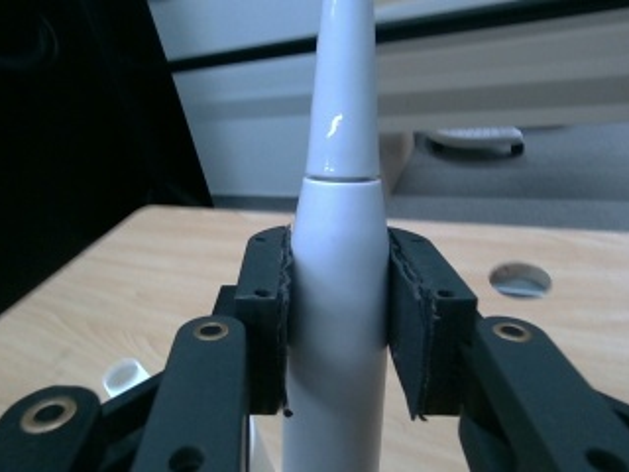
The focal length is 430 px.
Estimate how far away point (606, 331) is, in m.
0.312
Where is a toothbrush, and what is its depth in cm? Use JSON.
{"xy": [339, 286], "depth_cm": 8.9}
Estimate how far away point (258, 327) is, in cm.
7.5
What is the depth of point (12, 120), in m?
1.087
